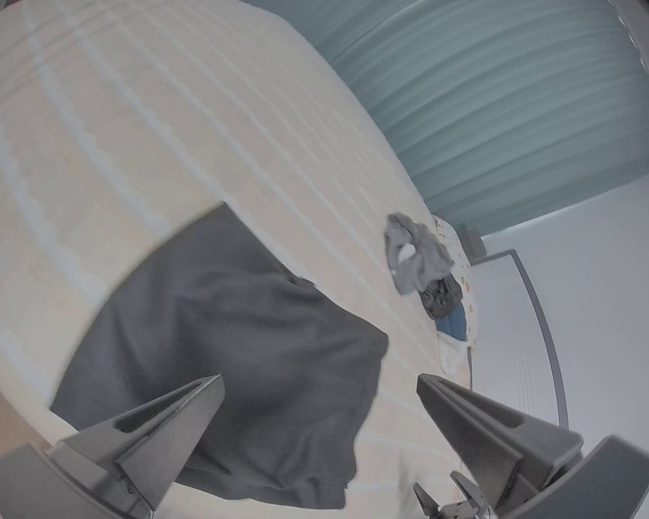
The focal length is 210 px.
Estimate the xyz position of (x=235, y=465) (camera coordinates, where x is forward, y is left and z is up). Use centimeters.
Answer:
(11.2, 7.0, -16.2)

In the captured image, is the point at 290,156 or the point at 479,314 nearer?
the point at 290,156

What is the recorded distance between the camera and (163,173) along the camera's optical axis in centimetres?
16.6

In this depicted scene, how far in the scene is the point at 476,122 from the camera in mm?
1071

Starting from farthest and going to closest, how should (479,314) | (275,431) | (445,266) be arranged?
1. (479,314)
2. (445,266)
3. (275,431)

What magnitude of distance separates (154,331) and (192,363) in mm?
36

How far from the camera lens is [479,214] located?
144.9cm

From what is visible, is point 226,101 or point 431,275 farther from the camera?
point 431,275

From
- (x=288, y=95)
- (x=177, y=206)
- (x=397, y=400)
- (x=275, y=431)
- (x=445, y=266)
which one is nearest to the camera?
(x=275, y=431)

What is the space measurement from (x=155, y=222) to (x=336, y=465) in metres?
0.315

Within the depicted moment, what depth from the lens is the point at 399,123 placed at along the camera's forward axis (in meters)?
1.273

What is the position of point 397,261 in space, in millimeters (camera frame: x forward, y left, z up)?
(471, -167, -4)

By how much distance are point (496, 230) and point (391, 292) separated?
1.662 metres

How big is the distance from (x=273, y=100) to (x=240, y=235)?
1.059ft

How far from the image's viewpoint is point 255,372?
16.0 centimetres

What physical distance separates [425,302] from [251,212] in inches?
21.26

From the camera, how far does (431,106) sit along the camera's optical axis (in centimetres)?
112.9

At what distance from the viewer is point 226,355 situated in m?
0.149

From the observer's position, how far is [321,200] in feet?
1.140

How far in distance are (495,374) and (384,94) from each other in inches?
67.86

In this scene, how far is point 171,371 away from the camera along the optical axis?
11.4 cm

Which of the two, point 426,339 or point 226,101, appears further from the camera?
point 426,339

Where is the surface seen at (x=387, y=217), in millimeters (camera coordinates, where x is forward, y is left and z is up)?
(566, -173, 117)
